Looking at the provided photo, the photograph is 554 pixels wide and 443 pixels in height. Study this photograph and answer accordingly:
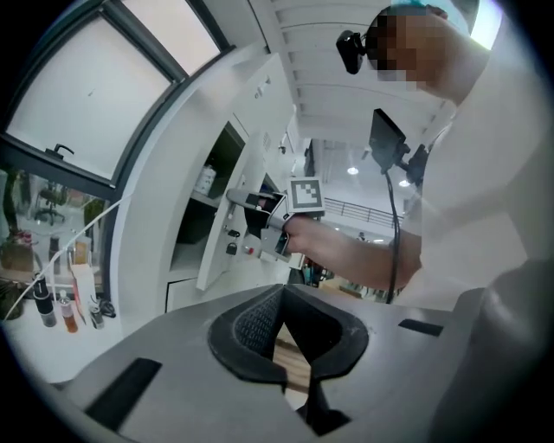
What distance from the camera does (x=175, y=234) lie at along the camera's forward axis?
0.842 ft

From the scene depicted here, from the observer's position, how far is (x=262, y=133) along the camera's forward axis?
1.548 feet

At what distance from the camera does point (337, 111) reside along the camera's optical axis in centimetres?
140.2

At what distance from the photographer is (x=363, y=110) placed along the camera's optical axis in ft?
4.015

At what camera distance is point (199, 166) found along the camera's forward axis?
0.276 meters

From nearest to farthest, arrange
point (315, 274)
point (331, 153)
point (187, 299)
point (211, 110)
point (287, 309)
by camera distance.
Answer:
point (287, 309) → point (211, 110) → point (187, 299) → point (315, 274) → point (331, 153)

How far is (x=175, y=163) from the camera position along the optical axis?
0.222m

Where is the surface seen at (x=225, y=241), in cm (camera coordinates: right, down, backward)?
(-13.6, 5.3, -31.5)

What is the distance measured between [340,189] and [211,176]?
7.190 meters

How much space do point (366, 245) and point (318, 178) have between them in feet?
0.508

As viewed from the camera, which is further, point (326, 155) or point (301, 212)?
point (326, 155)

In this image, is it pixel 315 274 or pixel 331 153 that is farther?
pixel 331 153

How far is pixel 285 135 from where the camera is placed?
0.661 metres

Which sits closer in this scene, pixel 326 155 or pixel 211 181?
pixel 211 181

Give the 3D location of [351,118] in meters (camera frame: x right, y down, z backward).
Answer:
(0.985, -1.410, -1.410)

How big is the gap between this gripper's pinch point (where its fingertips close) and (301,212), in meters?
0.135

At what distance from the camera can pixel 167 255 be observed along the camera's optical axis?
0.245 m

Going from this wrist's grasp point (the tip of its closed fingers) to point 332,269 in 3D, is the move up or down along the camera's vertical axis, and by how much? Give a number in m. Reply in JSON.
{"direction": "down", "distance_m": 0.041}

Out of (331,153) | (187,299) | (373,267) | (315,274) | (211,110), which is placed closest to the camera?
(373,267)

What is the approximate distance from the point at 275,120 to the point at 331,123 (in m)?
1.547

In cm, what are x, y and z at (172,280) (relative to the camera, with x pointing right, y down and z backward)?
(-26.4, 14.8, -25.6)

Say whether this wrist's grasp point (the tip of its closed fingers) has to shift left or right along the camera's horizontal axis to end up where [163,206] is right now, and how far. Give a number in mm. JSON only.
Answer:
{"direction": "left", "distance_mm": 251}

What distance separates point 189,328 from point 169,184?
0.947 feet

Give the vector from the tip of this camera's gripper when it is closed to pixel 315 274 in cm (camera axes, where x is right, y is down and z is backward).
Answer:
(46.1, 64.9, -150.2)

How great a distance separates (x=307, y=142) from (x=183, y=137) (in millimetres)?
3081

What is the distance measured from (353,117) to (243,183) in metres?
2.029

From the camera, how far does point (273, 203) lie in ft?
0.782
